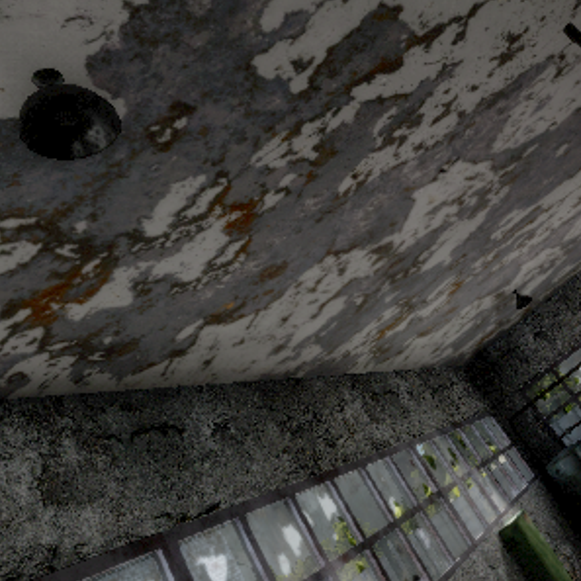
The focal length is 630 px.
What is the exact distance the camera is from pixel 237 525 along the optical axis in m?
8.87

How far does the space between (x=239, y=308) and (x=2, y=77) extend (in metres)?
4.92

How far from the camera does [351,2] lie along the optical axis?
474cm

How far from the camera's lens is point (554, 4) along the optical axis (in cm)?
619

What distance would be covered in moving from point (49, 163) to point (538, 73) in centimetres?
582

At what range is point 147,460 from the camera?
828cm

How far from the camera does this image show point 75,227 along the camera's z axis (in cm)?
550

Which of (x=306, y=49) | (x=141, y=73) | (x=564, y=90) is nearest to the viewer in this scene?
(x=141, y=73)

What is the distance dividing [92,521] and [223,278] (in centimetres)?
273

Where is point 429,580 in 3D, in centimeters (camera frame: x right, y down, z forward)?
(247, 485, 1143)

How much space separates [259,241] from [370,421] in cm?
749

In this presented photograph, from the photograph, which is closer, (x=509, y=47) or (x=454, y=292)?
(x=509, y=47)

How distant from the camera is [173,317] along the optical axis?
776cm

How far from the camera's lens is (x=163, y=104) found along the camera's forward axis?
4753 millimetres

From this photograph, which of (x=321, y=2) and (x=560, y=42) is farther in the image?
(x=560, y=42)

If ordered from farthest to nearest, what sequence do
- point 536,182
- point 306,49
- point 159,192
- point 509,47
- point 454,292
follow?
1. point 454,292
2. point 536,182
3. point 509,47
4. point 159,192
5. point 306,49

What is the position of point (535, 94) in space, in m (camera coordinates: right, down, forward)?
(3.30, -2.63, 7.77)

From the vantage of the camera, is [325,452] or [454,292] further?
[454,292]

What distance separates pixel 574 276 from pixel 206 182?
61.0 ft

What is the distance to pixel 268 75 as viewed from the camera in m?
5.02

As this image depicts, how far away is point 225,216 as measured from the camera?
6.49 m

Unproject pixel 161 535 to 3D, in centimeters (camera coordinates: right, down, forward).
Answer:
(-134, 261, 779)

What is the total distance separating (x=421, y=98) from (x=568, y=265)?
14316 mm
